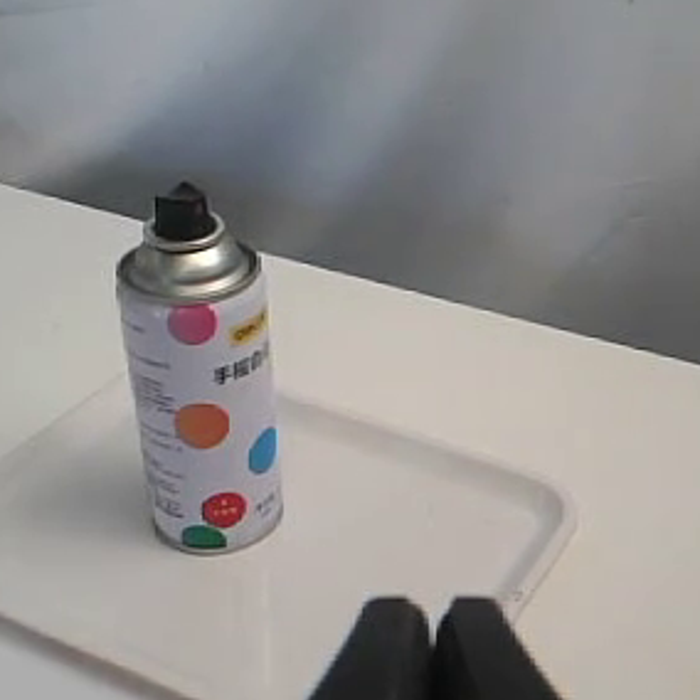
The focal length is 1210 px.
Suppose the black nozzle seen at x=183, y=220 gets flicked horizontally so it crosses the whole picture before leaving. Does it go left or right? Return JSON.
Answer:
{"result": "right"}
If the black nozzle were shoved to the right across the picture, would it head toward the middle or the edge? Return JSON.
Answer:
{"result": "the middle"}
